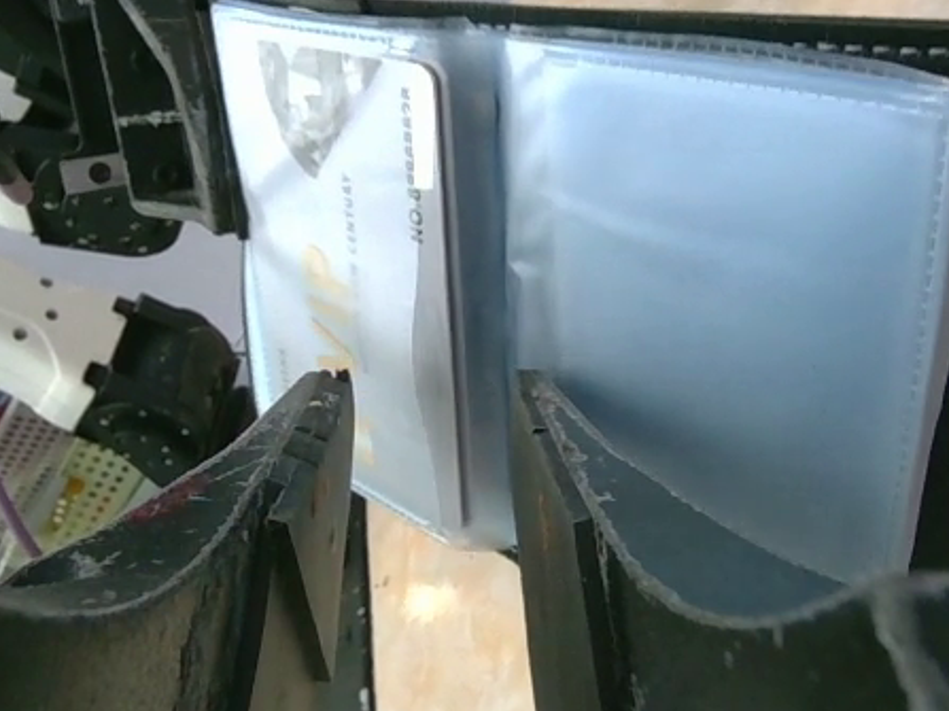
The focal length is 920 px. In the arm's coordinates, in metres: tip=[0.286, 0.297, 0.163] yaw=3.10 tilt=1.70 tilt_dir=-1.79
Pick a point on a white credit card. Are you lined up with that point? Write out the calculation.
White credit card: at (328, 90)
Where the gripper would land if lowered straight down: (439, 394)
Offset right in the image ≈ 0.022 m, after correcting for the viewing angle (in raw pixels, the point is left of the landing spot)
Offset up in the image ≈ 0.027 m
Image right, in the arm's axes = (cos(yaw), sin(yaw)) = (cos(3.10), sin(3.10)) = (-0.999, 0.042)
Image up, in the arm's axes = (-sin(yaw), cos(yaw)) = (-0.042, -0.999)
Move = offset right · image right + offset up · image up = 0.022 · (-0.999, 0.042) + 0.027 · (-0.042, -0.999) = (-0.023, -0.026) m
Goal = tip + move = (0.286, 0.297) + (-0.023, -0.026) = (0.263, 0.271) m
Length of the move = √((-0.023)² + (-0.026)²) = 0.035 m
Lined up (within 0.02 m)? 0.035 ≥ 0.02, so no
